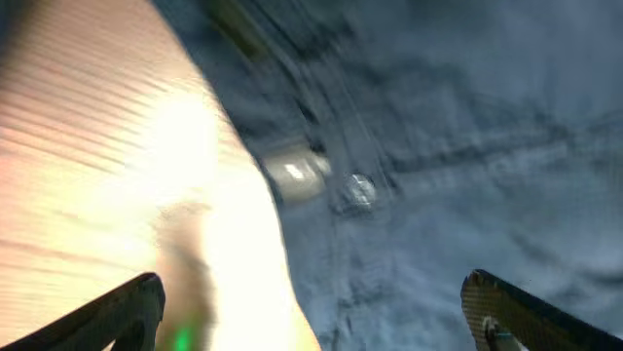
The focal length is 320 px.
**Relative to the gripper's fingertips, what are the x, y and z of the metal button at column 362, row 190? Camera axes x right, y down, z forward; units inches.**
1.4, -0.9, 5.4

